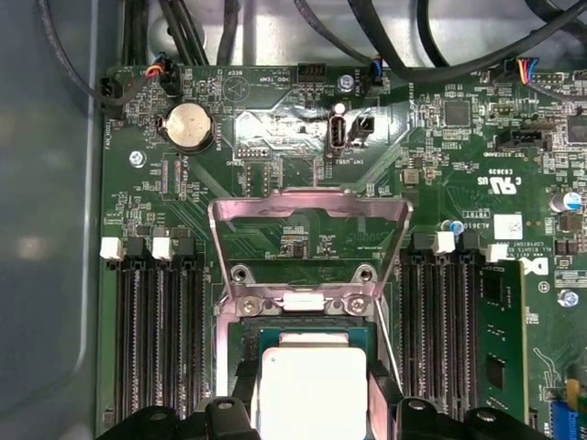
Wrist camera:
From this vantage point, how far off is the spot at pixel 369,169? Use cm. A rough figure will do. 17 centimetres
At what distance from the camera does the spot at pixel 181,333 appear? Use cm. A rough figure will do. 16 centimetres
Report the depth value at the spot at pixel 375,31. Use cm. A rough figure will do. 13 centimetres
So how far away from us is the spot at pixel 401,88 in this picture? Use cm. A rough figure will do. 17 centimetres
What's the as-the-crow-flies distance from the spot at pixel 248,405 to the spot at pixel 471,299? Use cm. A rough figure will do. 11 centimetres
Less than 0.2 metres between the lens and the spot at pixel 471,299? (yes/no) yes
